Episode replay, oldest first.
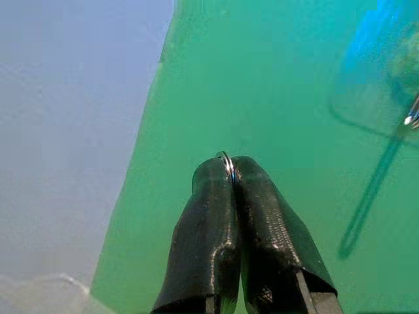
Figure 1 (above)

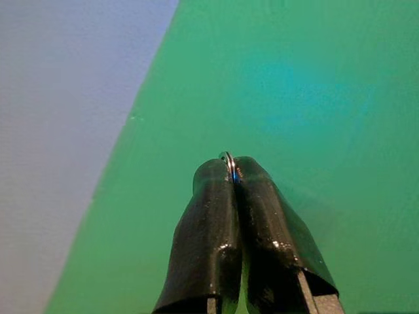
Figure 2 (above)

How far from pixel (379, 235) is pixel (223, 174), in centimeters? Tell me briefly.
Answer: Pixel (223, 174) and pixel (379, 235) sit about 8.2 cm from each other.
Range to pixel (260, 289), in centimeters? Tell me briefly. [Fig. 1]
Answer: The distance from the camera to pixel (260, 289) is 6.3 cm.
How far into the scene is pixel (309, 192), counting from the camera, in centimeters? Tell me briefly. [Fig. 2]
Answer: The z-distance from the camera to pixel (309, 192) is 12.0 cm.
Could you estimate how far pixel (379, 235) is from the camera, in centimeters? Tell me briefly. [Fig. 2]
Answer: The z-distance from the camera to pixel (379, 235) is 11.2 cm.
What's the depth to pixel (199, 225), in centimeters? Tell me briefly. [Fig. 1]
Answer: From the lens, pixel (199, 225) is about 6.1 cm away.
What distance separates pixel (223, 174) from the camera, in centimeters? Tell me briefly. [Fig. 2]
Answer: In camera coordinates, pixel (223, 174) has a depth of 7.6 cm.
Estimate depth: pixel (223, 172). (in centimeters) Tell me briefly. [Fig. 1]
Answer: Pixel (223, 172) sits 7.6 cm from the camera.
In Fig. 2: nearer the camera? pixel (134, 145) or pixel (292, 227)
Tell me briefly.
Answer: Of pixel (134, 145) and pixel (292, 227), the shallower in depth is pixel (292, 227).
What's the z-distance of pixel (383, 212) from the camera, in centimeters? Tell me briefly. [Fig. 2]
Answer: The distance from the camera to pixel (383, 212) is 11.2 cm.
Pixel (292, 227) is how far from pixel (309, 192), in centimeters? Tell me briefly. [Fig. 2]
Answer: The Euclidean distance from pixel (309, 192) to pixel (292, 227) measures 6.3 cm.
